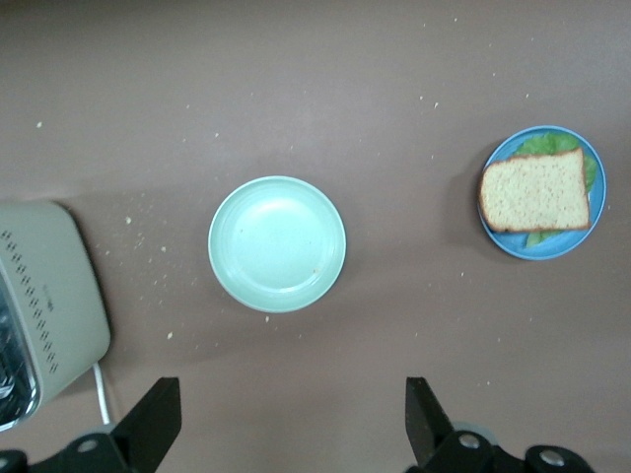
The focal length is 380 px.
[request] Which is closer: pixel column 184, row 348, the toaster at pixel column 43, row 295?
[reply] Pretty sure it's the toaster at pixel column 43, row 295.
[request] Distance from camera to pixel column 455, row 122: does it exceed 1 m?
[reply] No
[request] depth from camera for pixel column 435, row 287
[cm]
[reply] Depth: 60.1 cm.
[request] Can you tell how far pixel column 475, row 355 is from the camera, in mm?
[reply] Approximately 619 mm.
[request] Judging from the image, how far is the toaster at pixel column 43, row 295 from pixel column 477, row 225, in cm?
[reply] The distance is about 59.4 cm.
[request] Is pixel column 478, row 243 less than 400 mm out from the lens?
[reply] No
